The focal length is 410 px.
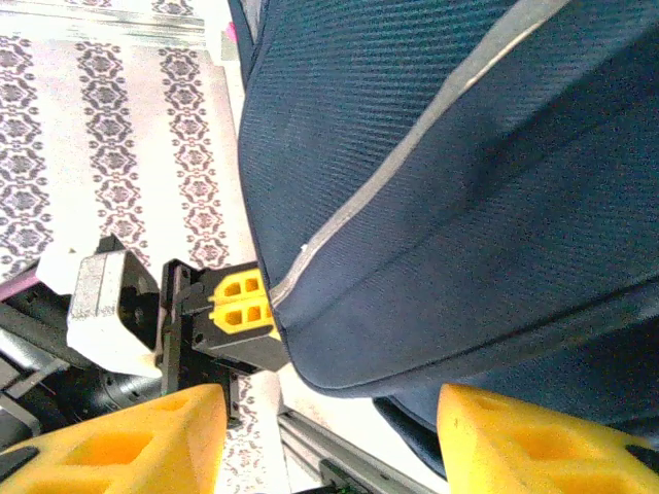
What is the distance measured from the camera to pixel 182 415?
2.92 inches

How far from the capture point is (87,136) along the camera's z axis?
2.205 ft

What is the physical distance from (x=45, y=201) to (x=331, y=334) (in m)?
0.657

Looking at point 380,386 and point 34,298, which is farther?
point 34,298

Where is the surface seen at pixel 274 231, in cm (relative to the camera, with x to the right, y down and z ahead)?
(-2.6, -0.9, 19.0)

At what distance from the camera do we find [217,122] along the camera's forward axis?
765 mm

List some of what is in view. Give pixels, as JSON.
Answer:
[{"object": "bag", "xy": [453, 185]}]

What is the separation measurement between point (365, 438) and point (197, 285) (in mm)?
252

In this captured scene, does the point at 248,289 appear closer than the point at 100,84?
Yes

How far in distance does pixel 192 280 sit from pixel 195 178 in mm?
504

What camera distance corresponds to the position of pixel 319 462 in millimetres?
491

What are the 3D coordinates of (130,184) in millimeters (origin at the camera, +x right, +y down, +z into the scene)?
(-340, -114, 687)

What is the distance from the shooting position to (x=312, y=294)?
17.0 cm

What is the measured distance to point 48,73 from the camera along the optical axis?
0.665m

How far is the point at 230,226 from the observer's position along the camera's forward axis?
74.1 cm

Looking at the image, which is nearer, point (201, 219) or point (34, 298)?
point (34, 298)

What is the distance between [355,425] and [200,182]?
0.512 m

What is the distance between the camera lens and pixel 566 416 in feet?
0.240
